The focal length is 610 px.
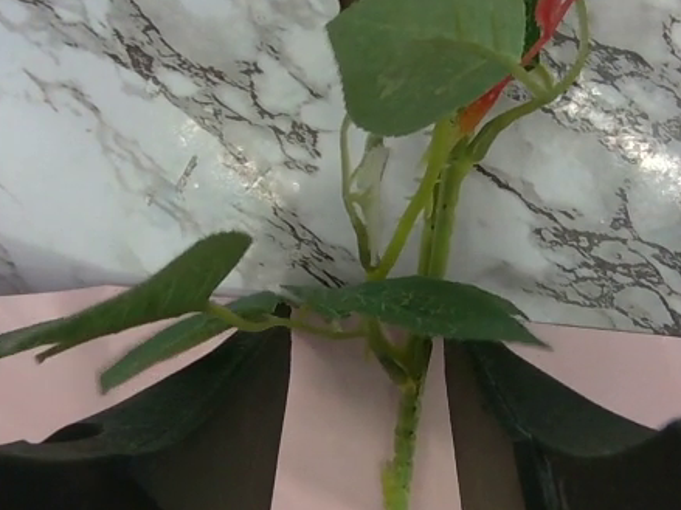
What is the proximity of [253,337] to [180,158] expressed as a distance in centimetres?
5.4

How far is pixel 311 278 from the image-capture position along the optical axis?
156 mm

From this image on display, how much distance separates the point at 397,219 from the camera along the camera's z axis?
146 millimetres

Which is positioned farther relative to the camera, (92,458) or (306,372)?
(306,372)

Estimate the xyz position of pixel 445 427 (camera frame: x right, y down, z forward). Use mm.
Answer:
(28, 46, 163)

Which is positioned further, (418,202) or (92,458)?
(418,202)

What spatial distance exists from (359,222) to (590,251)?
56 millimetres

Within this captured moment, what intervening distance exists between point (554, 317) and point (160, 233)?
10.1 centimetres

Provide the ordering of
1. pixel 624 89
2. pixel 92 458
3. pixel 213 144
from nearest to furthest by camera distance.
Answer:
pixel 92 458 < pixel 624 89 < pixel 213 144

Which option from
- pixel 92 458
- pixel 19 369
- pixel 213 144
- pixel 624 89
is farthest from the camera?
pixel 19 369

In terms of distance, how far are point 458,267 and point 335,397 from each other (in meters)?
0.050

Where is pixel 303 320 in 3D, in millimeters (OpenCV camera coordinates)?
(-9, 17, 157)

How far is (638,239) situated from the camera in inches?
5.39

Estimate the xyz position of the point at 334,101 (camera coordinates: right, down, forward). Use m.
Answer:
(-0.001, -0.035, 0.138)

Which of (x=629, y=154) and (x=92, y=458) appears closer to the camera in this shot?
(x=92, y=458)

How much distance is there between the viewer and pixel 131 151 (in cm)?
15.2

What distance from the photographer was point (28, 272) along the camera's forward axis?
0.170 m

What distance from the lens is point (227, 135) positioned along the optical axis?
14.6 cm

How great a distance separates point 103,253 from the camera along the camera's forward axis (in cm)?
16.4

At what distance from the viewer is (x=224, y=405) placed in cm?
9.4

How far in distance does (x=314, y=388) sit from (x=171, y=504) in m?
0.094

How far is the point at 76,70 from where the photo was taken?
14.7 cm
